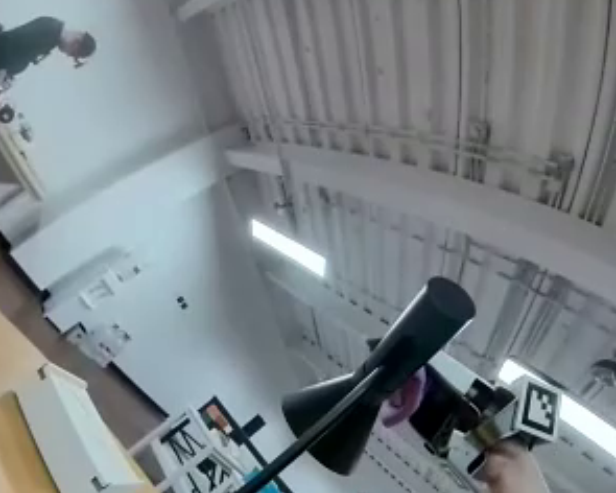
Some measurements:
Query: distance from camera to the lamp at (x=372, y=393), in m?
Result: ~0.28 metres
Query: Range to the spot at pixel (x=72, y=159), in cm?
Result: ~279 centimetres
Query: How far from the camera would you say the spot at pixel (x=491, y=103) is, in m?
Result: ~1.64 metres
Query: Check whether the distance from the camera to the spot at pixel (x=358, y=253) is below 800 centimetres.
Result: yes
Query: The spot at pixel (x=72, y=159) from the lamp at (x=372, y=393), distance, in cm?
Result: ~364 centimetres
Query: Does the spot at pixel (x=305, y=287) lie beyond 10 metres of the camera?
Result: no
